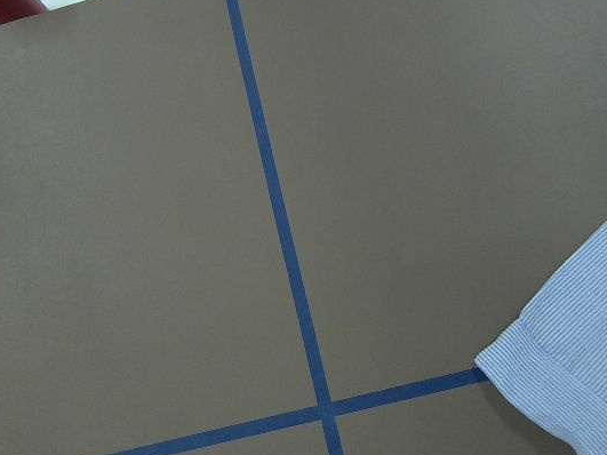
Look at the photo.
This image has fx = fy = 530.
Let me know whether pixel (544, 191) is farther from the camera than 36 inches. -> Nope
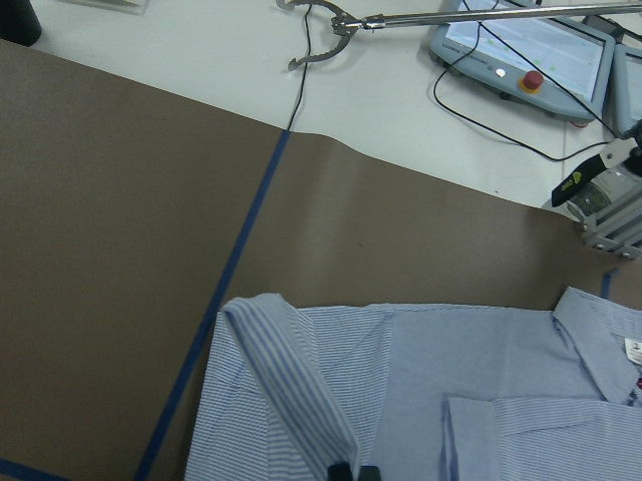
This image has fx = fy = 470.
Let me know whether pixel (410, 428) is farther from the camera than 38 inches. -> Nope
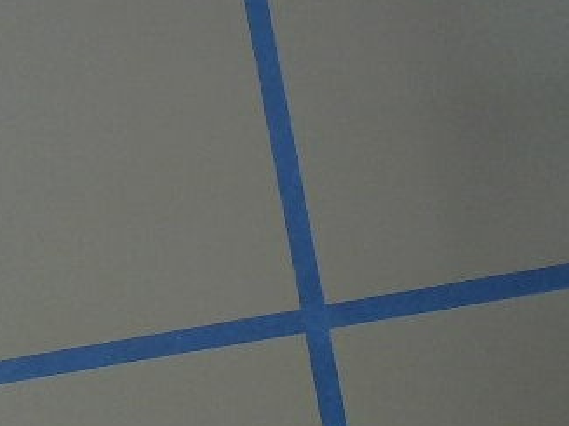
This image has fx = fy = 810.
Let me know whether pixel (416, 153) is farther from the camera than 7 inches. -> Yep
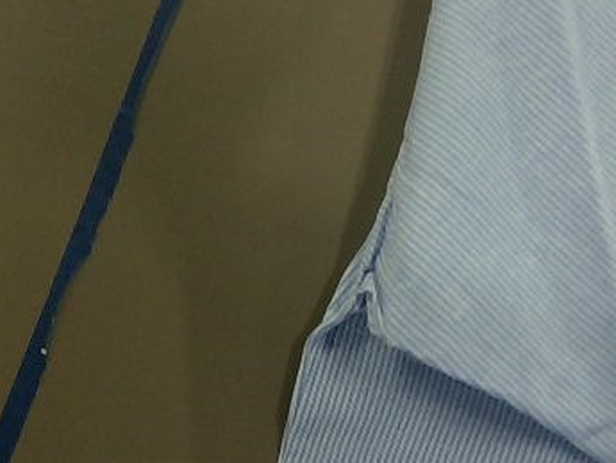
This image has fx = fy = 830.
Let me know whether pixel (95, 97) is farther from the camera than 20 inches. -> Nope
